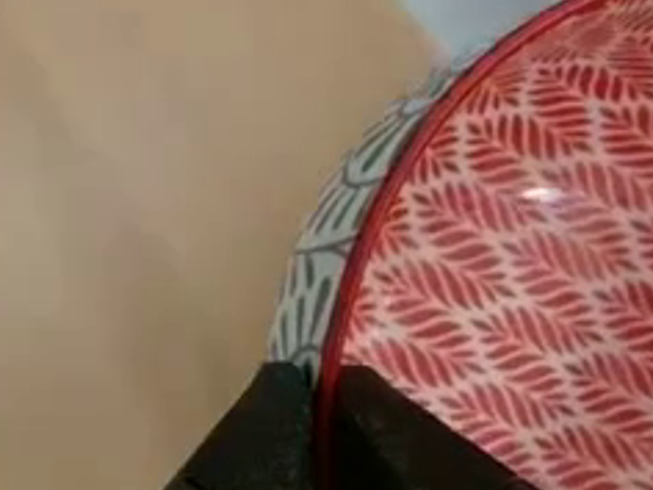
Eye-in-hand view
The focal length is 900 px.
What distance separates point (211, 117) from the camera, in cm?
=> around 19.7cm
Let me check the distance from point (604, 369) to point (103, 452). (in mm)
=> around 104mm
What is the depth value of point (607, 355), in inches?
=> around 6.2in
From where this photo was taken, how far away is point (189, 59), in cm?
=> around 19.6cm
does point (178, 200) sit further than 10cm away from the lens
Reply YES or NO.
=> YES
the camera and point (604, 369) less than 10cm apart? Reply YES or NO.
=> NO
